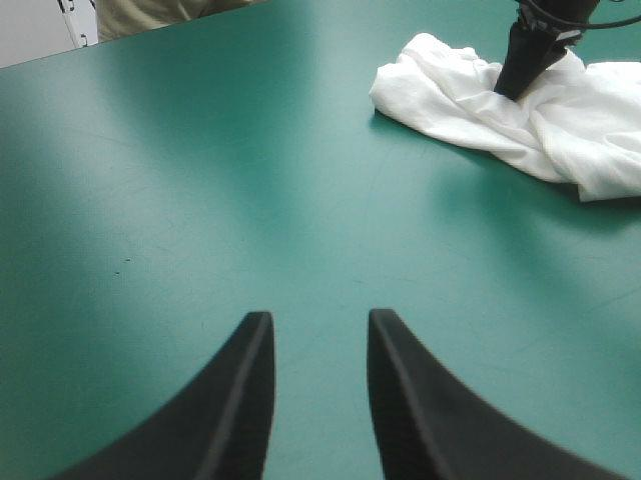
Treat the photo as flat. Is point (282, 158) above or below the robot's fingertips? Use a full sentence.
In the photo, point (282, 158) is above the robot's fingertips.

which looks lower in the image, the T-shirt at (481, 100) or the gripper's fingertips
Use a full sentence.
In the image, the gripper's fingertips appear lower than the T-shirt at (481, 100).

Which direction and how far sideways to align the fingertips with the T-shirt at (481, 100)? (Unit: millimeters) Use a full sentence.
To line the gripper up with the T-shirt at (481, 100), it needs to move 159 millimeters to the right.

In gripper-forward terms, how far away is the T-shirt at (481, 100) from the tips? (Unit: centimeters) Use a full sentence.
The axial distance from the jaws to the T-shirt at (481, 100) is 38.2 centimeters.

